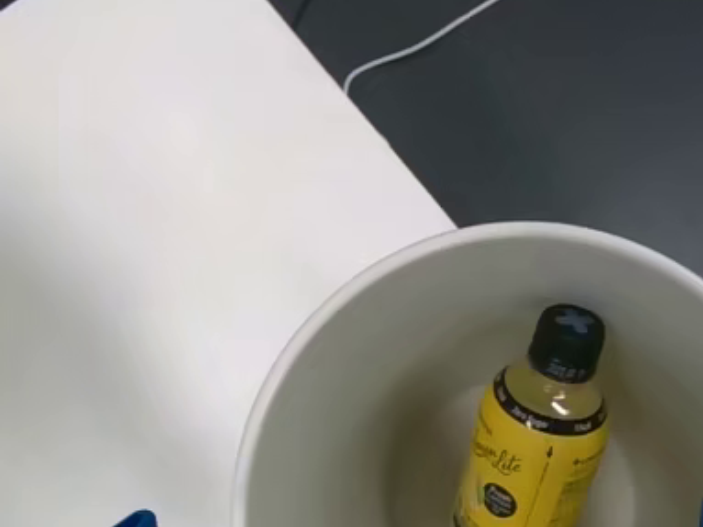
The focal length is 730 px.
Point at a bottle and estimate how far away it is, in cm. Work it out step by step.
Location: (536, 443)
Opposite edges: (469, 459), (585, 489)
Size in the image = √((585 − 469)² + (489 − 459)²) = 120 px
Physical size ≈ 5.6 cm
Distance from the camera = focal length × physical size ÷ size in the image = 730 × 5.6 ÷ 120 = 34.1 cm
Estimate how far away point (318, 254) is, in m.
0.523
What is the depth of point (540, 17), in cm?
137.3
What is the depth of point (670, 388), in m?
0.337
